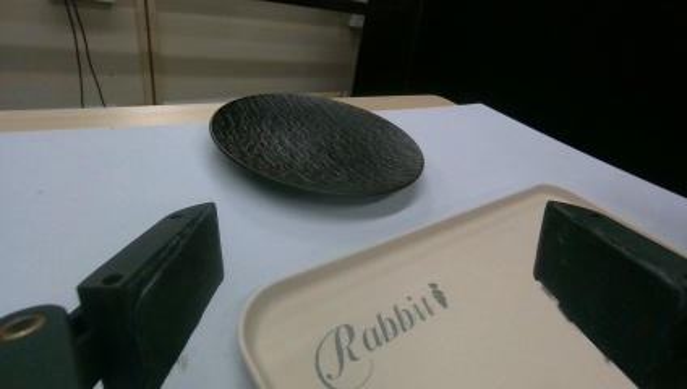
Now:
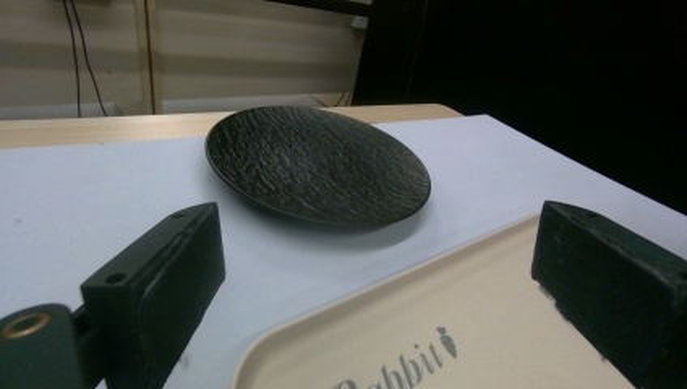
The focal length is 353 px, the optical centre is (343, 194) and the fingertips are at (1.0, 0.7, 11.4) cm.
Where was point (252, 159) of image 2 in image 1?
[254, 140]
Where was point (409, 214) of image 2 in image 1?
[402, 186]
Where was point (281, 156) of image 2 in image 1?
[281, 138]
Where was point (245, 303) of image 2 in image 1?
[248, 263]
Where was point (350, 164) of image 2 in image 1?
[347, 145]
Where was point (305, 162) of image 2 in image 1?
[304, 144]
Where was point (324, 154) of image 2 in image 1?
[323, 137]
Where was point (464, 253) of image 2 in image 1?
[455, 221]
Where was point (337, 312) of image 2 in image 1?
[335, 267]
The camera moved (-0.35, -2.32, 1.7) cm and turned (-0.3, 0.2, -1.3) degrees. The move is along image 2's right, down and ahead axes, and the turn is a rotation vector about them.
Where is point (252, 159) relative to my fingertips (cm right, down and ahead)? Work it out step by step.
Match in image 1: (254, 140)
Lens distortion: small
Without the rotation = (254, 140) rotated by (0.3, -0.2, 1.3) degrees = (254, 136)
Disparity in y = 136 - 159 = -23 px
Pixels from centre = 136 - 194 = -58 px
Depth = (focal length * move down - pixels from centre * move ahead) / disparity = (353 * (-2.32) - (-58) * 1.7) / (-23) = (-818.96 - (-98.6)) / (-23) = -720.36 / (-23) = 31.3 cm
Right of the camera = (x - centre x) * depth / focal length = (252 - 343) * 31.3 / 353 = -8.1 cm
Down from the camera = (y - centre y) * depth / focal length = (159 - 194) * 31.3 / 353 = -3.1 cm
From the fingertips = (right, down, depth) - fingertips = (-8.1, -3.1, 31.3) - (1.0, 0.7, 11.4) = (-9.1, -3.8, 19.9) cm
Would the fingertips close on that exact spot? no
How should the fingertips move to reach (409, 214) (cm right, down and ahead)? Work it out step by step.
Match in image 1: (402, 186)
Lens distortion: small
Without the rotation = (402, 186) rotated by (0.3, -0.2, 1.3) degrees = (401, 185)
Disparity in y = 185 - 214 = -29 px
Pixels from centre = 185 - 194 = -9 px
Depth = (focal length * move down - pixels from centre * move ahead) / disparity = (353 * (-2.32) - (-9) * 1.7) / (-29) = (-818.96 - (-15.3)) / (-29) = -803.66 / (-29) = 27.7 cm
Right of the camera = (x - centre x) * depth / focal length = (409 - 343) * 27.7 / 353 = 5.2 cm
Down from the camera = (y - centre y) * depth / focal length = (214 - 194) * 27.7 / 353 = 1.6 cm
From the fingertips = (right, down, depth) - fingertips = (5.2, 1.6, 27.7) - (1.0, 0.7, 11.4) = (4.2, 0.9, 16.3) cm
Would the fingertips close on that exact spot? no
